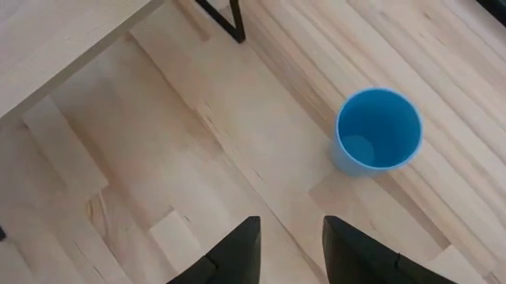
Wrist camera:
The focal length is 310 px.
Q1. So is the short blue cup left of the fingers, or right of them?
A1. Right

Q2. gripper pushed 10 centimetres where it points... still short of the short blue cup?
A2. Yes

